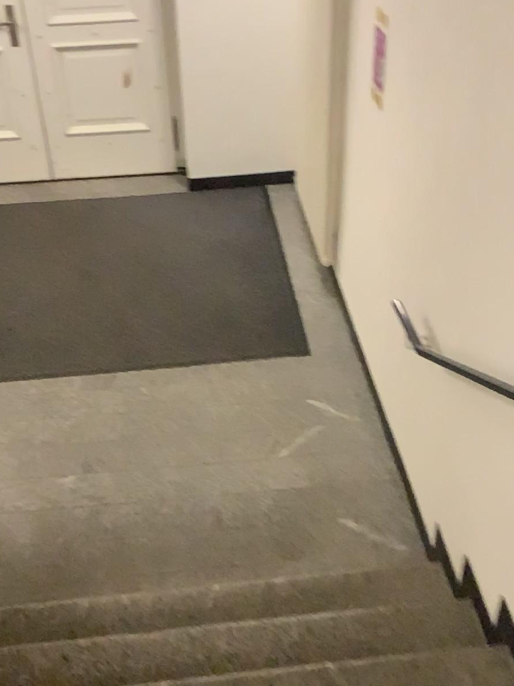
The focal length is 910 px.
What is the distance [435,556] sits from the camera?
3.40 metres

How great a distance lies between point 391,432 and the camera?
3.83 meters

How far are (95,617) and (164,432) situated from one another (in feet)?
4.02

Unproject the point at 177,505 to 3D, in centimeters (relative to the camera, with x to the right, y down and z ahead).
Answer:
(-33, 68, 375)

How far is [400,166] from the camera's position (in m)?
3.35

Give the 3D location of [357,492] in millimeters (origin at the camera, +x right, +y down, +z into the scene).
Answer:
(423, 629, 3788)

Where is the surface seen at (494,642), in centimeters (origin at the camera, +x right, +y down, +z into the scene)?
(70, 89, 264)

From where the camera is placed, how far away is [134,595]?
3.20m

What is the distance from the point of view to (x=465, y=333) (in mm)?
2795

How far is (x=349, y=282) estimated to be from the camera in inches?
184

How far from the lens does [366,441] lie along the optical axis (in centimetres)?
408

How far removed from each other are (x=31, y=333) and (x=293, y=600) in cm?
235

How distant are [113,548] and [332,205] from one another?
2.31 meters

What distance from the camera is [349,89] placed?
172 inches

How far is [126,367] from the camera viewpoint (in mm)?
4559
